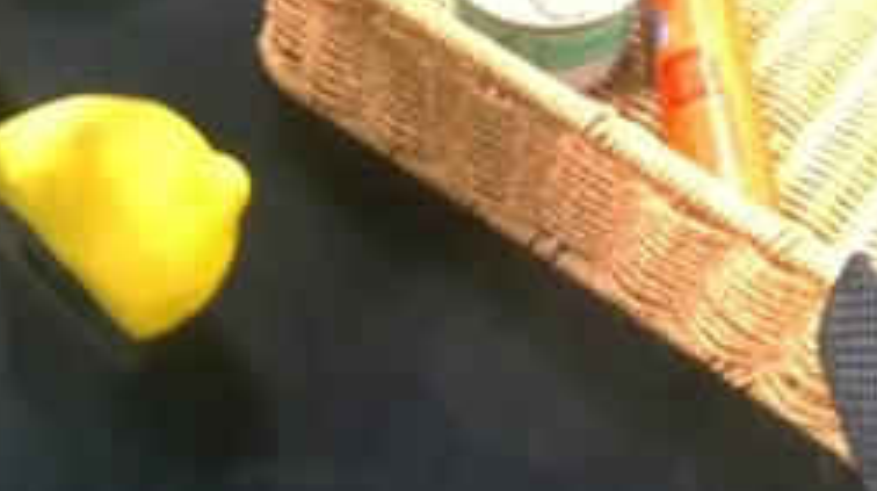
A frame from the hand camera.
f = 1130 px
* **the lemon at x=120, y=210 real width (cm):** 6.5
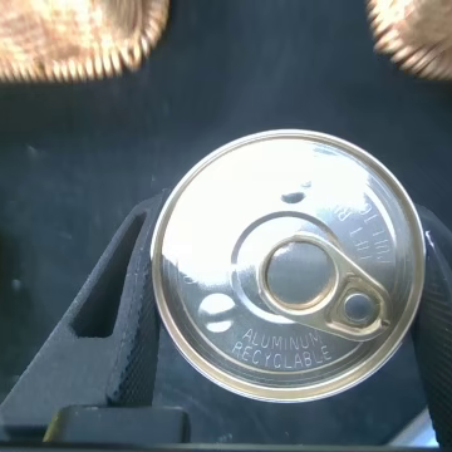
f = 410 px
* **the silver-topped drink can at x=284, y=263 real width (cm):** 7.0
